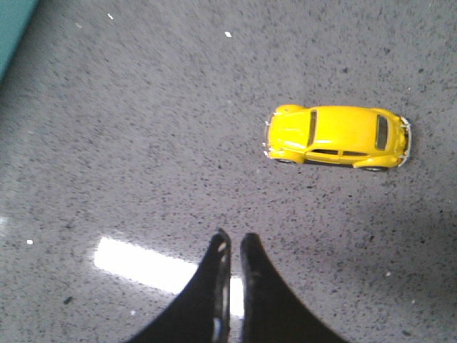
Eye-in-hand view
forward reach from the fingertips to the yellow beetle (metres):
0.147
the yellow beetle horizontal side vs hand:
right
